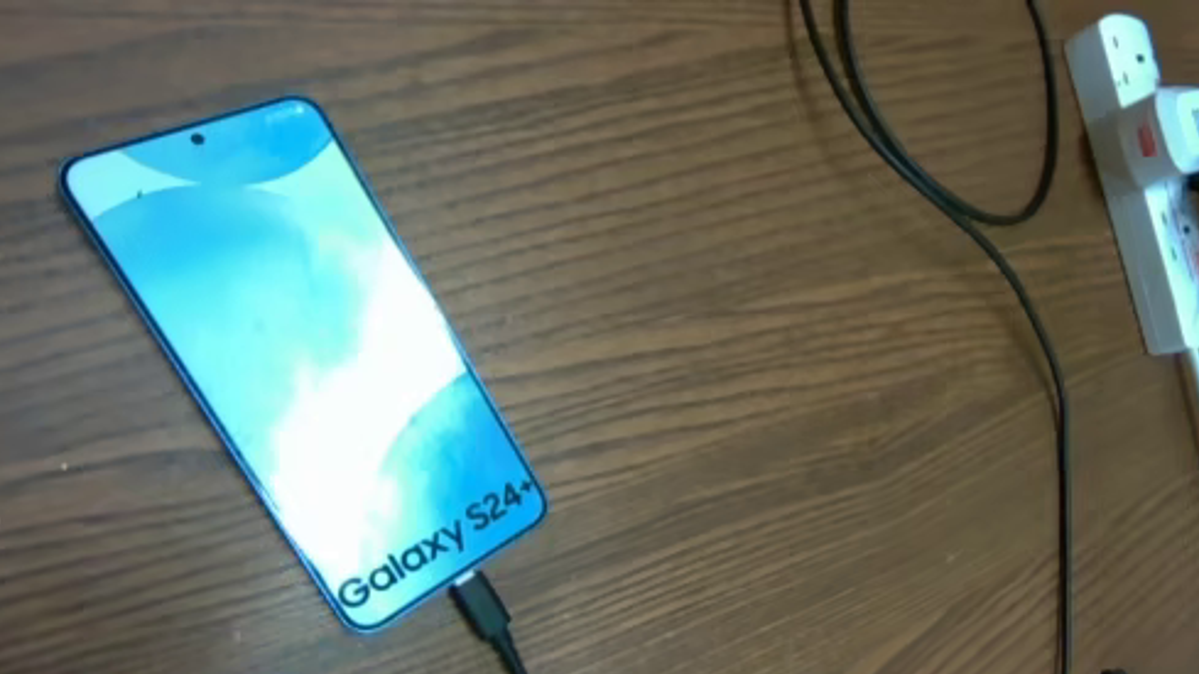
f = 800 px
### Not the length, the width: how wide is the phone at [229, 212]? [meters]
0.075 m

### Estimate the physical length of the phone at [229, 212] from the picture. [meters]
0.157 m

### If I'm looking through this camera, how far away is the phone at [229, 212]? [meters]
0.236 m

